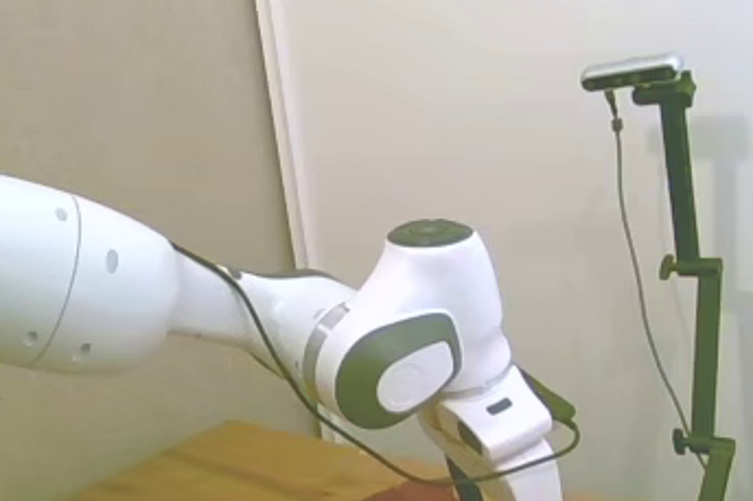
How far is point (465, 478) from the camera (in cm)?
84.5
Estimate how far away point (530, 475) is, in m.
0.688
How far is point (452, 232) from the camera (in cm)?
65.9
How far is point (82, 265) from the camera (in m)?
0.481
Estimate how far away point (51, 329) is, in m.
0.476
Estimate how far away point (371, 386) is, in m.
0.624
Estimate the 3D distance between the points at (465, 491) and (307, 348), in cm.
28.2
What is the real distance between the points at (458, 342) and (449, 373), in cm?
2.4
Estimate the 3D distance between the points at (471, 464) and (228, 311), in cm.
26.5
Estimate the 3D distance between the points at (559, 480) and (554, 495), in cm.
1.4
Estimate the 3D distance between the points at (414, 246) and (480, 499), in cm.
32.8
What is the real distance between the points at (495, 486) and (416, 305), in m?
0.194
